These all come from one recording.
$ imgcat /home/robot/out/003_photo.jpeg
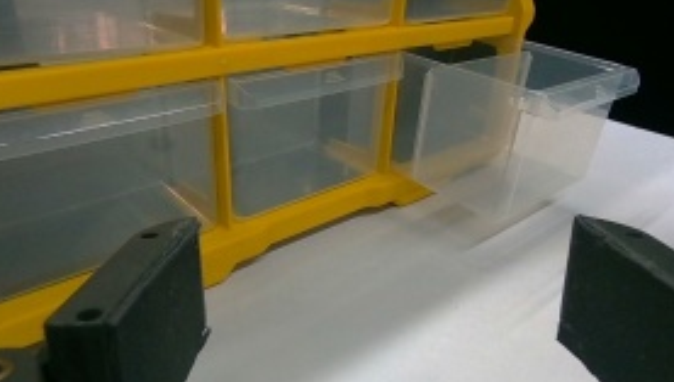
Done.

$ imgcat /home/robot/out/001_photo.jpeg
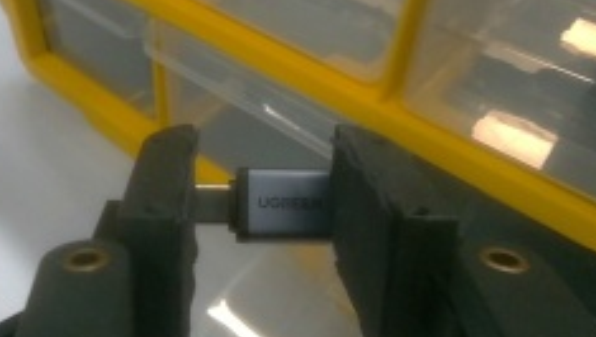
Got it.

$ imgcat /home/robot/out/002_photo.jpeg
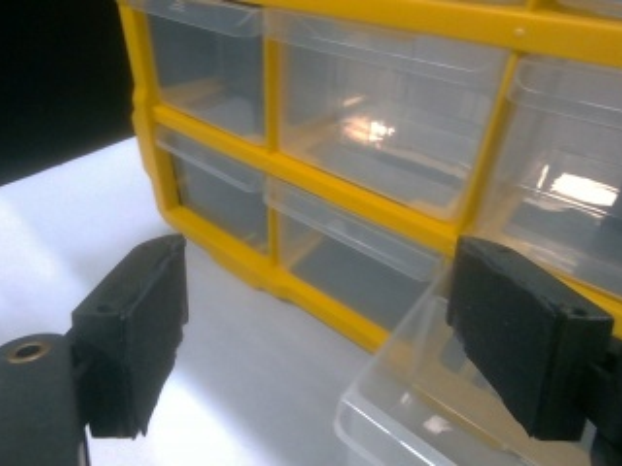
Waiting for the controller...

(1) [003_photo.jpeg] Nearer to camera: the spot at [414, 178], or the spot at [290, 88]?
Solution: the spot at [290, 88]
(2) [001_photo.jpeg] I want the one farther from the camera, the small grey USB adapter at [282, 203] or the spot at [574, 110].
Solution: the spot at [574, 110]
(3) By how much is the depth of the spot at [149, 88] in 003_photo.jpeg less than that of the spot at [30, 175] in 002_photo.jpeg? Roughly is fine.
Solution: 24 centimeters
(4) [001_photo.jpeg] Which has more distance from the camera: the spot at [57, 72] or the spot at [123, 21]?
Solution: the spot at [57, 72]
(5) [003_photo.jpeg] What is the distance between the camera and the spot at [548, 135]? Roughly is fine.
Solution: 30 centimeters
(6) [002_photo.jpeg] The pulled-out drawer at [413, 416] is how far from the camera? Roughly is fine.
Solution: 26 centimeters
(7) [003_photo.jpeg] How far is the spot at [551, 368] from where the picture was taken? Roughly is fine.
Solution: 24 centimeters
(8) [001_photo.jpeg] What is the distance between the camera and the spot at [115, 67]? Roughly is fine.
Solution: 31 centimeters
